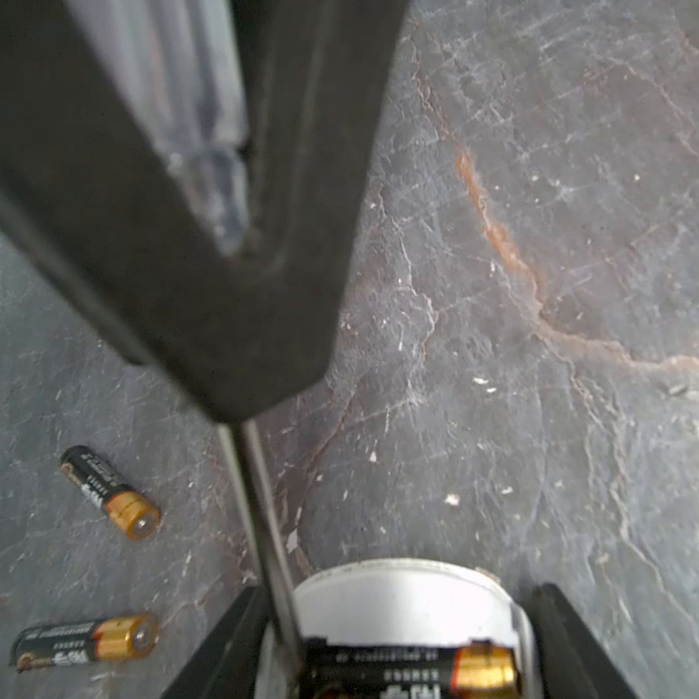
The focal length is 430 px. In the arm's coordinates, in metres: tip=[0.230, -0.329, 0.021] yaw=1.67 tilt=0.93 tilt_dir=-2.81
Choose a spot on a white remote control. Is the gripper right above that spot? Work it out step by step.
White remote control: at (396, 579)
Going straight down, the gripper lands at: (396, 619)
Error right in the image ≈ 0.001 m
Error up in the image ≈ 0.007 m
Image right, in the arm's axes = (cos(yaw), sin(yaw)) = (cos(1.67), sin(1.67)) = (-0.099, 0.995)
Image up, in the arm's axes = (-sin(yaw), cos(yaw)) = (-0.995, -0.099)
Move = error right * image right + error up * image up = 0.001 * (-0.099, 0.995) + 0.007 * (-0.995, -0.099) = (-0.007, 0.000) m
Goal = tip + move = (0.230, -0.329) + (-0.007, 0.000) = (0.223, -0.329) m
Distance to move = sqrt((-0.007)^2 + 0.000^2) = 0.007 m
Lined up (within 0.02 m)? 0.007 < 0.02, so yes
